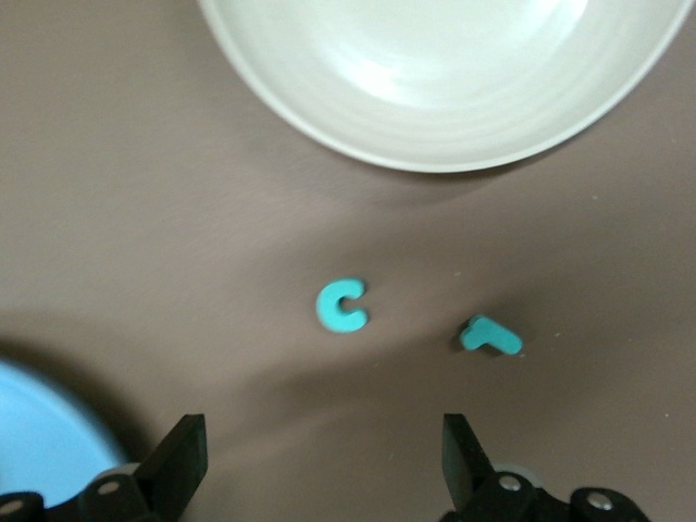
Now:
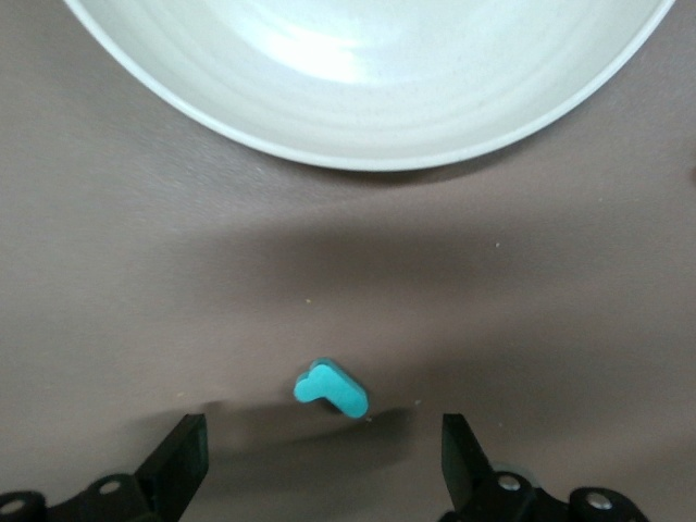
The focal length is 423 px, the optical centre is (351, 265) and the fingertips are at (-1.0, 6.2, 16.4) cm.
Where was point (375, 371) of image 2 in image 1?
[522, 313]
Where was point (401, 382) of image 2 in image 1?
[543, 320]
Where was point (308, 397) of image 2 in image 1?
[474, 345]
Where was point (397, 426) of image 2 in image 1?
[546, 356]
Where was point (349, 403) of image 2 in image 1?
[507, 344]
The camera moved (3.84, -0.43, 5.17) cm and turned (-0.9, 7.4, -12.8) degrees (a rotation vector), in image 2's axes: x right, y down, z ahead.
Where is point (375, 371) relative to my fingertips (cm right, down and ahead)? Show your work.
Match in image 1: (522, 313)
Lens distortion: small
Corrected for the turn = (522, 313) rotated by (0.9, -7.4, 12.8) degrees = (448, 334)
Shift in x = 448 − 375 = 73 px
Pixels from centre = 448 − 351 = 97 px
Depth = (focal length × move right − pixels from centre × move ahead) ÷ shift = (423 × 3.84 − 97 × 5.17) ÷ 73 = (1624.32 − 501.49) ÷ 73 = 1122.83 ÷ 73 = 15.4 cm
Right of the camera = (x − centre x) × depth ÷ focal length = (375 − 351) × 15.4 ÷ 423 = 0.9 cm
Down from the camera = (y − centre y) × depth ÷ focal length = (371 − 265) × 15.4 ÷ 423 = 3.9 cm
From the fingertips = (right, down, depth) − fingertips = (0.9, 3.9, 15.4) − (-1.0, 6.2, 16.4) = (1.9, -2.3, -1.0) cm
Between the fingers? no
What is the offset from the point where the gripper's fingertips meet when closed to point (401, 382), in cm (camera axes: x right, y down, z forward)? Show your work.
Match in image 1: (543, 320)
Lens distortion: small
Corrected for the turn = (543, 320) rotated by (0.9, -7.4, 12.8) degrees = (465, 344)
Shift in x = 465 − 401 = 64 px
Pixels from centre = 465 − 351 = 114 px
Depth = (focal length × move right − pixels from centre × move ahead) ÷ shift = (423 × 3.84 − 114 × 5.17) ÷ 64 = (1624.32 − 589.38) ÷ 64 = 1034.94 ÷ 64 = 16.2 cm
Right of the camera = (x − centre x) × depth ÷ focal length = (401 − 351) × 16.2 ÷ 423 = 1.9 cm
Down from the camera = (y − centre y) × depth ÷ focal length = (382 − 265) × 16.2 ÷ 423 = 4.5 cm
From the fingertips = (right, down, depth) − fingertips = (1.9, 4.5, 16.2) − (-1.0, 6.2, 16.4) = (2.9, -1.7, -0.2) cm
Between the fingers? maybe
